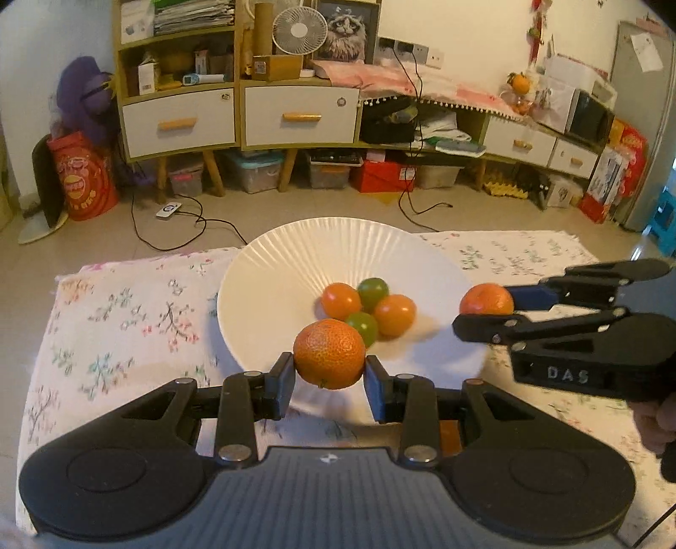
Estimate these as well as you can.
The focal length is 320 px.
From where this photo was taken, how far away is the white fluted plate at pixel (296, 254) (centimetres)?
28.9 cm
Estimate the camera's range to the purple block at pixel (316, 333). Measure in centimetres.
The camera can't see the purple block from here.
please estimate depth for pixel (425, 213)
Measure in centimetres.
108.1 cm
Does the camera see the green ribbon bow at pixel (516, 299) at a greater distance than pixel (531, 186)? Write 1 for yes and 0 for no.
This photo doesn't show any green ribbon bow.
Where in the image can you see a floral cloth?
(127, 313)
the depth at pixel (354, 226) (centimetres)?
31.4 cm
